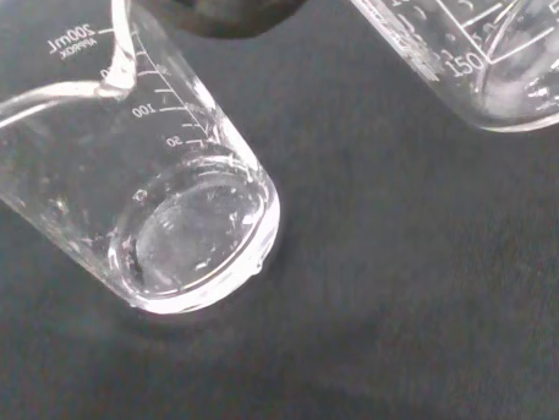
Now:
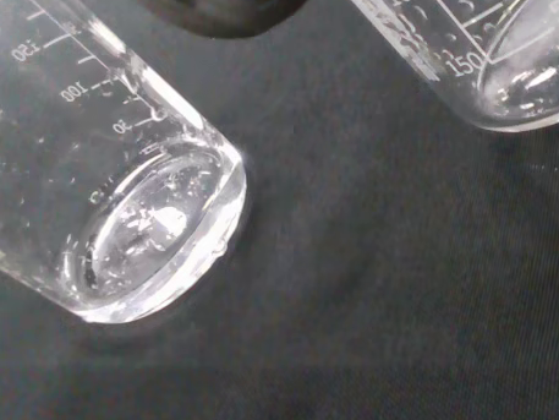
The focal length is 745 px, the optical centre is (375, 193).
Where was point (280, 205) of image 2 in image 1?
[311, 239]
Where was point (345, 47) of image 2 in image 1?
[374, 103]
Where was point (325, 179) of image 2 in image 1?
[352, 226]
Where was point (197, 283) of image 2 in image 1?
[234, 293]
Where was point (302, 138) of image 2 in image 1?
[332, 182]
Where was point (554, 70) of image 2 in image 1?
moved
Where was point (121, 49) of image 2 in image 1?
[208, 99]
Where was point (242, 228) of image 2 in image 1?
[276, 252]
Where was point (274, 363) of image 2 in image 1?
[304, 378]
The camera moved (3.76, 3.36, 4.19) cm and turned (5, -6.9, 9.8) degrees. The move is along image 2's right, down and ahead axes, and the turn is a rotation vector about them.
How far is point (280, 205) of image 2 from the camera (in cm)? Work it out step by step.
In image 1: (311, 239)
Lens distortion: small
Without the rotation = (311, 239) rotated by (-5, 6.9, -9.8) degrees = (415, 307)
Disparity in x = 415 - 280 = 135 px
Pixels from centre = 415 - 375 = 40 px
Depth = (focal length * move right - pixels from centre * move ahead) / disparity = (745 * 3.76 - 40 * 4.19) / 135 = (2801.2 - 167.6) / 135 = 2633.6 / 135 = 19.5 cm
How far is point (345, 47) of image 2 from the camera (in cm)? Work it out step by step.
In image 1: (374, 103)
Lens distortion: small
Without the rotation = (374, 103) rotated by (-5, 6.9, -9.8) degrees = (454, 162)
Disparity in y = 162 - 47 = 115 px
Pixels from centre = 162 - 193 = -31 px
Depth = (focal length * move down - pixels from centre * move ahead) / disparity = (745 * 3.36 - (-31) * 4.19) / 115 = (2503.2 - (-129.89)) / 115 = 2633.09 / 115 = 22.9 cm
